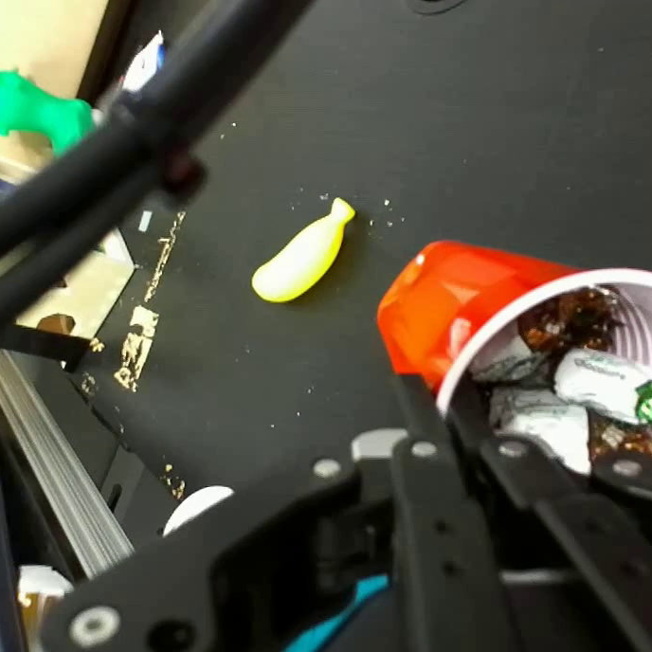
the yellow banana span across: 3.2 centimetres
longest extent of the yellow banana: 8.5 centimetres
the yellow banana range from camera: 47.0 centimetres
